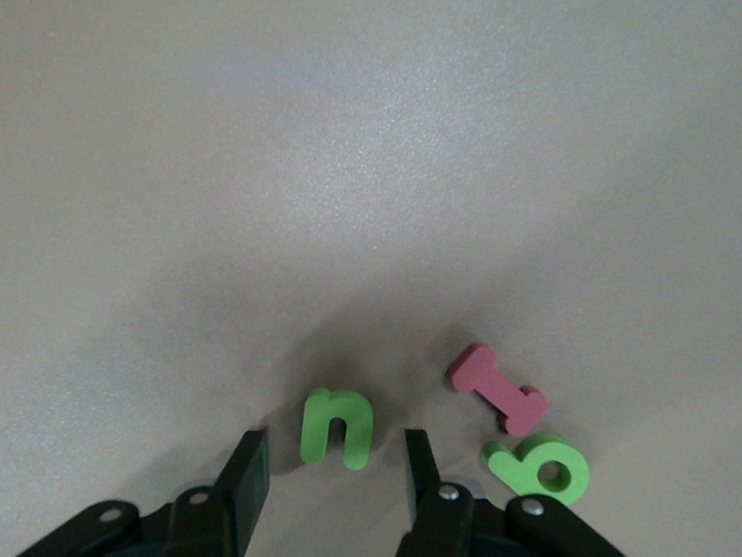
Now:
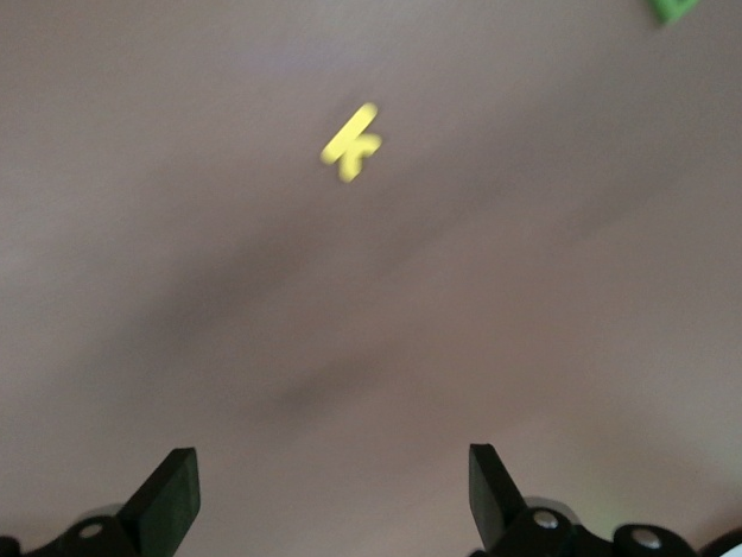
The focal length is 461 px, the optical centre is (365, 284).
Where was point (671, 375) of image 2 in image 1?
out of view
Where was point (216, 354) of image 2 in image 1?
out of view
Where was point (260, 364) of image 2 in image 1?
out of view
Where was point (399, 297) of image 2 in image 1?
out of view
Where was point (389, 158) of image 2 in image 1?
out of view
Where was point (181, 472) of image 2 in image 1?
on the gripper
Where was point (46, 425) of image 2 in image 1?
out of view
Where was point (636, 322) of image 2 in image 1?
out of view
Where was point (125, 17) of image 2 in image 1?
out of view
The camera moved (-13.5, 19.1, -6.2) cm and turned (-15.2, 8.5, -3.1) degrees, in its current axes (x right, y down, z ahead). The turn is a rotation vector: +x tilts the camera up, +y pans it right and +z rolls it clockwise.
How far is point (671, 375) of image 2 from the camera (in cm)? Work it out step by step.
Same point in image 1: out of view, so can't triangulate
Estimated depth ≈ 33.8 cm
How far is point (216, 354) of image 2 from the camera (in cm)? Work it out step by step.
Same point in image 1: out of view, so can't triangulate
Estimated depth ≈ 28.1 cm
